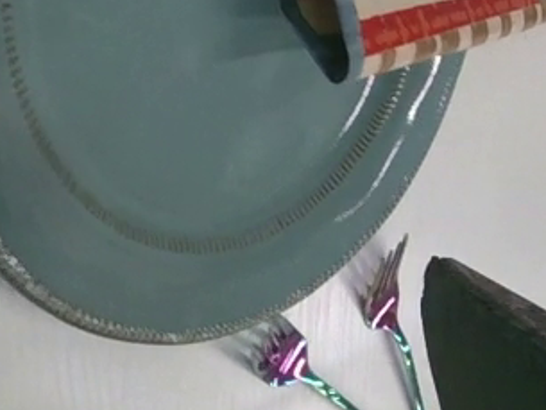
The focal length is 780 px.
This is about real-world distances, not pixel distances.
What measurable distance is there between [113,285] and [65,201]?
0.095 feet

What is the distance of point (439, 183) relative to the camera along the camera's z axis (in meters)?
0.357

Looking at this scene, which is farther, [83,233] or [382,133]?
[382,133]

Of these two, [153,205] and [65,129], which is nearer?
[65,129]

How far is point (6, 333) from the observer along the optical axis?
21.3cm

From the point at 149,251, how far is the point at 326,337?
127mm

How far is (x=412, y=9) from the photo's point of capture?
244 mm

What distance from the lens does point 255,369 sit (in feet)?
0.988

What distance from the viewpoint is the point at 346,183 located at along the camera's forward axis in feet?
0.927

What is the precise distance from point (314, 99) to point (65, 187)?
0.098 meters

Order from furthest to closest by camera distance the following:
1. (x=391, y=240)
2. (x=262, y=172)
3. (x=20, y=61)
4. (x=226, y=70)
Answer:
1. (x=391, y=240)
2. (x=262, y=172)
3. (x=226, y=70)
4. (x=20, y=61)

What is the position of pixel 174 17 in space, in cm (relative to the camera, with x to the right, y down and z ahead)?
(-2.8, -5.3, 21.5)

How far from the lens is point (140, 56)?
8.31 inches

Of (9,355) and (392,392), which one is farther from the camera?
(392,392)

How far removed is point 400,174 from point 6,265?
0.161 metres

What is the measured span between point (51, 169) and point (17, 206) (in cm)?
1.5

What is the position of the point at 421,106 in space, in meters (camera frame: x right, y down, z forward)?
(0.055, -0.037, 0.298)

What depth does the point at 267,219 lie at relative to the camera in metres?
0.261

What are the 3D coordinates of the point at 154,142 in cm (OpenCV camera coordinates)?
(-3.4, -1.8, 22.2)

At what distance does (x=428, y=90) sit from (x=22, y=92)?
16.5 centimetres

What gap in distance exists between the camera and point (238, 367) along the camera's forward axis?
293 millimetres

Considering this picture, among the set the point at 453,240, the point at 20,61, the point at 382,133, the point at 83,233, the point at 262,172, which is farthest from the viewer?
the point at 453,240

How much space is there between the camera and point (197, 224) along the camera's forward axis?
9.43 inches
